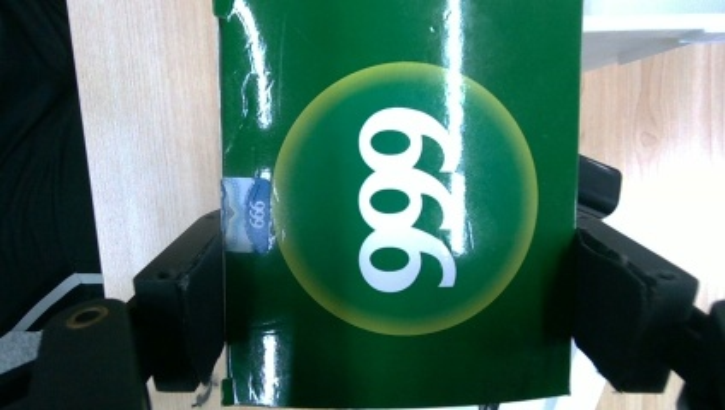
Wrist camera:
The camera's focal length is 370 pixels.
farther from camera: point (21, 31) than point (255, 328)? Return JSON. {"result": true}
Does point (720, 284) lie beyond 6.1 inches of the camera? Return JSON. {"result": true}
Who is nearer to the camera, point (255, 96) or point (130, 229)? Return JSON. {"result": "point (255, 96)"}
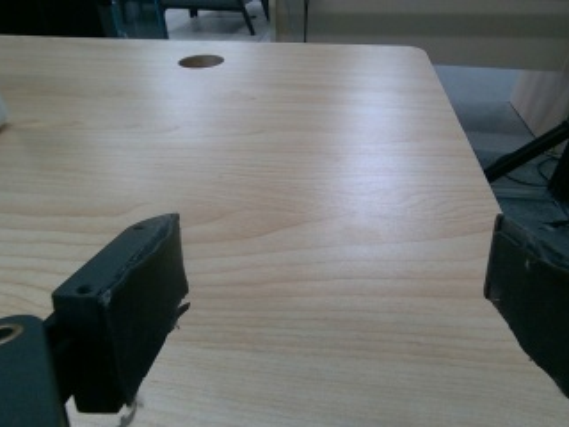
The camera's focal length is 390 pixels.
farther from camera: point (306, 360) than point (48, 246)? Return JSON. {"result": false}
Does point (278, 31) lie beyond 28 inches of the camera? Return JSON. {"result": true}
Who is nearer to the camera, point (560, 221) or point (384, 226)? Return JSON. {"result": "point (384, 226)"}
